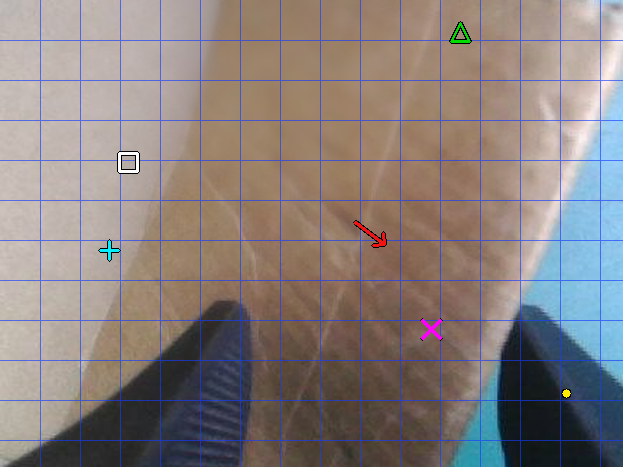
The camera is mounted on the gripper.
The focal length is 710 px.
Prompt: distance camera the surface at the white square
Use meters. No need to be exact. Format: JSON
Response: {"answer_m": 0.20}

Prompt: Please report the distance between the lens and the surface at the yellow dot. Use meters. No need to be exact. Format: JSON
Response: {"answer_m": 0.09}

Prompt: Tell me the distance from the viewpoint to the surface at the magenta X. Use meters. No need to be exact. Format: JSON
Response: {"answer_m": 0.10}

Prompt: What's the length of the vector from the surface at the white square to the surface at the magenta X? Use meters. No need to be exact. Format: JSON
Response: {"answer_m": 0.13}

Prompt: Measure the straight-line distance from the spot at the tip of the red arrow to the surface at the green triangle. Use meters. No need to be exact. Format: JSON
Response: {"answer_m": 0.03}

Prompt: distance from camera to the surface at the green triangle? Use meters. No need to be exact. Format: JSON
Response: {"answer_m": 0.10}

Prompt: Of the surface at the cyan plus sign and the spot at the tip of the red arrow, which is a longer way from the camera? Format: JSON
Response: {"answer": "surface at the cyan plus sign"}

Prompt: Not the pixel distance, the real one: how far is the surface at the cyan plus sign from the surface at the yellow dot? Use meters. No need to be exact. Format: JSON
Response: {"answer_m": 0.15}

